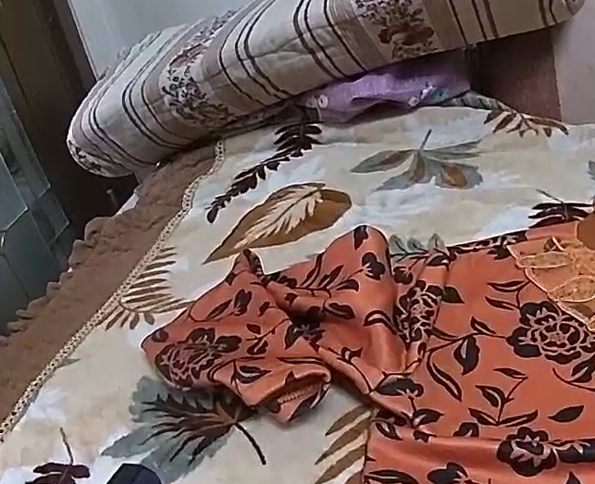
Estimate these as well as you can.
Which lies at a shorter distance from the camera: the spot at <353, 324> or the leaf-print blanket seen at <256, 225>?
spot at <353, 324>
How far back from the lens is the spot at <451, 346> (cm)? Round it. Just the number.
41
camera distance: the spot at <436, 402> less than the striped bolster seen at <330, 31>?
yes
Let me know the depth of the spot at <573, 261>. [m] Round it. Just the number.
0.45
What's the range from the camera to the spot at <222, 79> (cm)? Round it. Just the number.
70
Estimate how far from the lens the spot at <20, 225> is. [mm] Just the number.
1030
